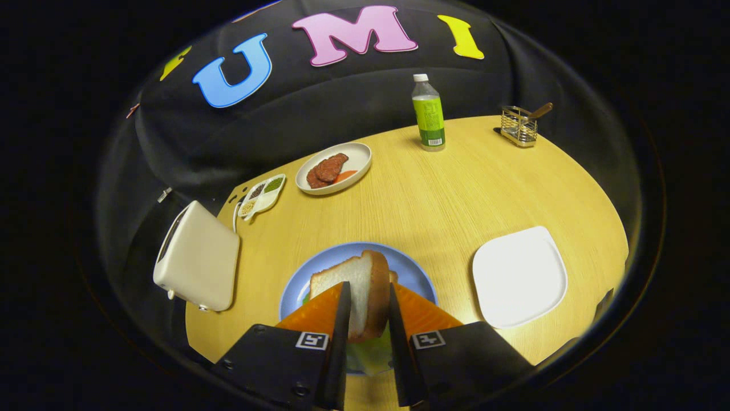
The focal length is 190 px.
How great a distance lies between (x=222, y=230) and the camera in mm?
300

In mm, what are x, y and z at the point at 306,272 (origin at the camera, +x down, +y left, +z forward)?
(88, 84, 224)

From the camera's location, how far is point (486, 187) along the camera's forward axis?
0.942ft

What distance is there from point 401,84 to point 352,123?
22.8 centimetres

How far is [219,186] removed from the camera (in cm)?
63.7

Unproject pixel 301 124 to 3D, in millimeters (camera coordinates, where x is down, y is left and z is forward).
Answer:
(-336, 227, 526)

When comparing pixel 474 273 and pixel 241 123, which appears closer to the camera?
pixel 474 273

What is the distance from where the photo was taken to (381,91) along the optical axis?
1.543 ft

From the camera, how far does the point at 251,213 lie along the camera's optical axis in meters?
0.41

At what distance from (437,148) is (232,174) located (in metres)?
0.76

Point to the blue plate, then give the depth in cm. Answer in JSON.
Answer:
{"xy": [341, 254], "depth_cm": 24.3}

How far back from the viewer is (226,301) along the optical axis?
225 millimetres

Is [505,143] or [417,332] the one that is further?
[505,143]

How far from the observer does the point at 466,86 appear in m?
0.46

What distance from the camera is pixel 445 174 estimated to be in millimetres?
341

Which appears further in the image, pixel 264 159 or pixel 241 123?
pixel 264 159

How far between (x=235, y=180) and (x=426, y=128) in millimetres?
755

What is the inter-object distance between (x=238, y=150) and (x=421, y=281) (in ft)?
2.46
